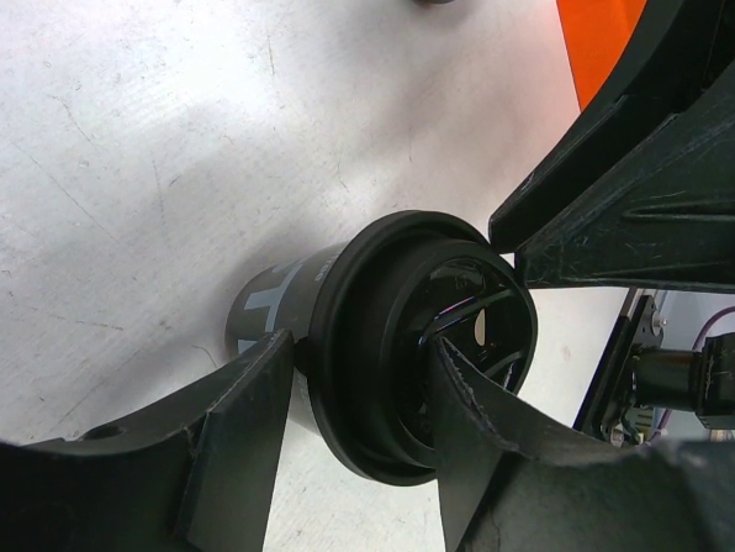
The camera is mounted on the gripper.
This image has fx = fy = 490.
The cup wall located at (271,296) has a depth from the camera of 179 mm.
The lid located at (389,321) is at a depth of 130 mm.
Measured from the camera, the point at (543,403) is 392 mm away.
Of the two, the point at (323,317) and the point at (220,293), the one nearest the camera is the point at (323,317).
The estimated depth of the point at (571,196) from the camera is 175 mm.
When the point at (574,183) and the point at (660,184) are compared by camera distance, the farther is the point at (574,183).
